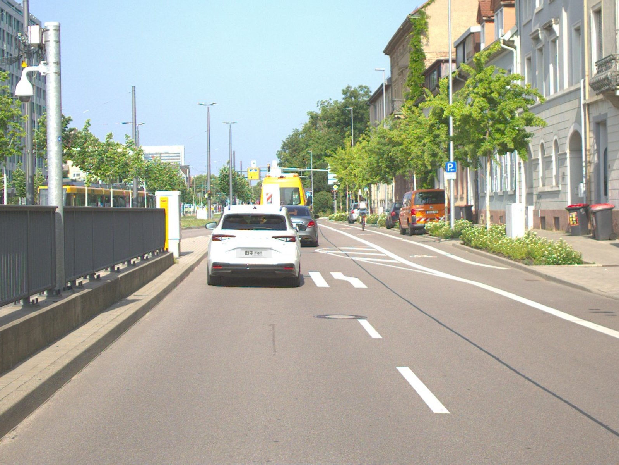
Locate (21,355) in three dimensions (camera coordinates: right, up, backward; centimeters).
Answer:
(-244, -103, -1118)

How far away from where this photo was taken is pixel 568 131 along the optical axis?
50739 millimetres

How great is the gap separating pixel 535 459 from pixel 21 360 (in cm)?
478

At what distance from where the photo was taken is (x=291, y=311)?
20.2 metres

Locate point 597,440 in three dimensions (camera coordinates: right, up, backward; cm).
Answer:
(199, -142, -917)

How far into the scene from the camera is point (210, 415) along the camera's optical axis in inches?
393

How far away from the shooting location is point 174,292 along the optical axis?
22.5m

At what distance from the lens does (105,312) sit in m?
16.7

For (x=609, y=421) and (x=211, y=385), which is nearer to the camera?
(x=609, y=421)

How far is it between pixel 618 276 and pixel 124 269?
42.4ft

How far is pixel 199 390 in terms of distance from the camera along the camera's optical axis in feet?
36.9

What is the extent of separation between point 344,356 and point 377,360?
423mm

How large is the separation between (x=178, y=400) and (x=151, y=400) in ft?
0.83

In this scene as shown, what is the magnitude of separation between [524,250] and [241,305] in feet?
55.0

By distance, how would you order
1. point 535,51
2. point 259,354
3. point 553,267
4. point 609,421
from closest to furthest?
point 609,421
point 259,354
point 553,267
point 535,51

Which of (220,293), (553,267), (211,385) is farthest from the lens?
(553,267)

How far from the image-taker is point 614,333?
58.0ft

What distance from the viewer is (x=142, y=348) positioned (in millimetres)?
14538

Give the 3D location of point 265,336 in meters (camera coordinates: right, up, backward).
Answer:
(-0.53, -1.26, -16.26)

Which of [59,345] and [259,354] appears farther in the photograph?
[259,354]

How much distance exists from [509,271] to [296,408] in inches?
895

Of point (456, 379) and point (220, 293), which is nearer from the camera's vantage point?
point (456, 379)

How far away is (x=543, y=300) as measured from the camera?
23.5 metres
